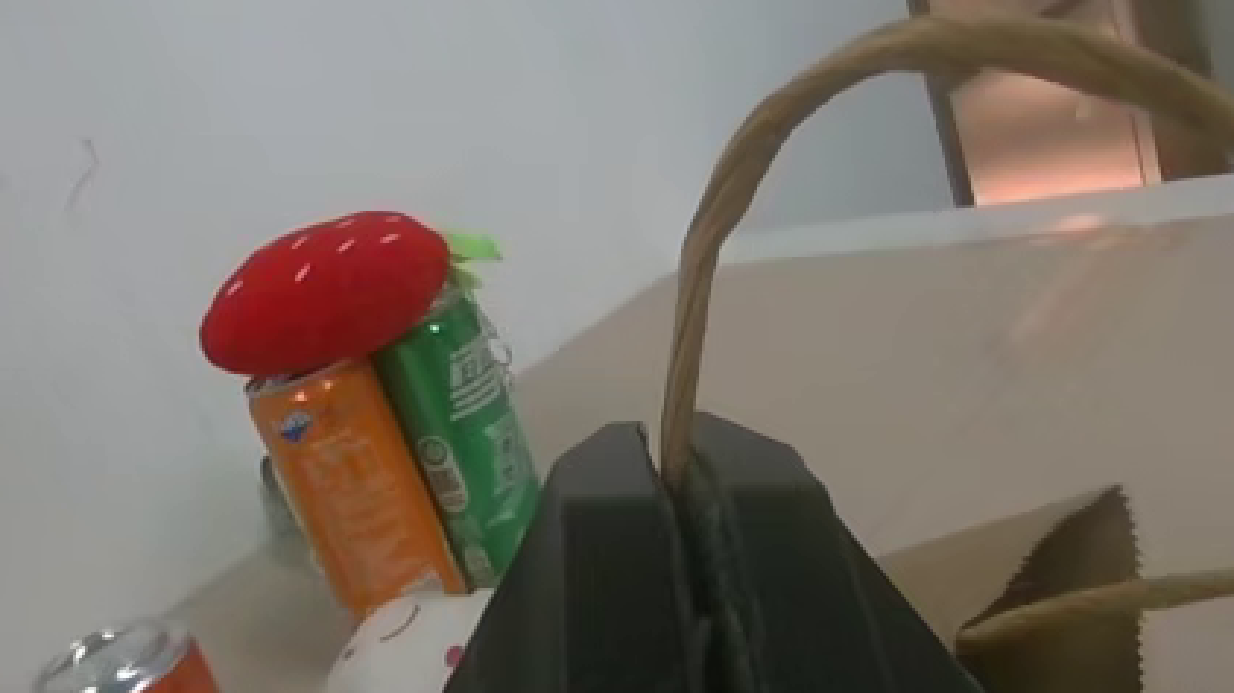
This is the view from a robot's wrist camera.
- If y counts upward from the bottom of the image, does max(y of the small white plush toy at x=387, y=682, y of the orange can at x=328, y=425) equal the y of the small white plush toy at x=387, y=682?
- No
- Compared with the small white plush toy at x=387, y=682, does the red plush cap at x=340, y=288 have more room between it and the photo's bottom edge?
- Yes
